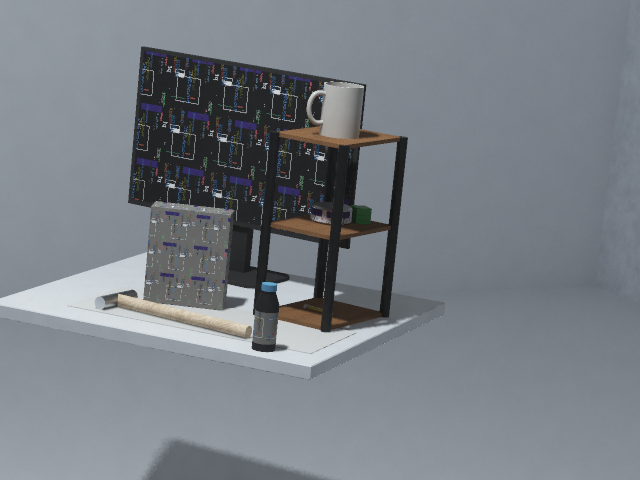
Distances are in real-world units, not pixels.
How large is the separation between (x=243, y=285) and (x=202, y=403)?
1.771 meters

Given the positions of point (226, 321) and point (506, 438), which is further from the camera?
point (506, 438)

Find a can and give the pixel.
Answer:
(325, 213)

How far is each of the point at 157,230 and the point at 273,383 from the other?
234.3cm

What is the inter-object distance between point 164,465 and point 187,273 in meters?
1.438

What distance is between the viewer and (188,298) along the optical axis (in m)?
4.970

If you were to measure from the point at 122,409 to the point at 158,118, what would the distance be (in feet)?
5.295

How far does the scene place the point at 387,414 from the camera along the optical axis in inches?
276.27

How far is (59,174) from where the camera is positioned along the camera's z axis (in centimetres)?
792.9

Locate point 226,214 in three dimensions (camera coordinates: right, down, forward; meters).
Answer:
(-0.191, -0.052, 4.931)

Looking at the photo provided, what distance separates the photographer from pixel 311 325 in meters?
4.894

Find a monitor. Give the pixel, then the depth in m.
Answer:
(227, 145), 5.288 m

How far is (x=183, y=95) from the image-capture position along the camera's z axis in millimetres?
5332

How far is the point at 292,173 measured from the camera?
521.2cm

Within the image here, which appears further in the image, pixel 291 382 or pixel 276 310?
pixel 291 382

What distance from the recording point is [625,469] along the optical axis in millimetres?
6689

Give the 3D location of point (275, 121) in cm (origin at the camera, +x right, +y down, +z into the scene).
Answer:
(-9.6, -25.6, 521.9)

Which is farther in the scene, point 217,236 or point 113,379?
point 113,379

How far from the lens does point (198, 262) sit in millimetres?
4954
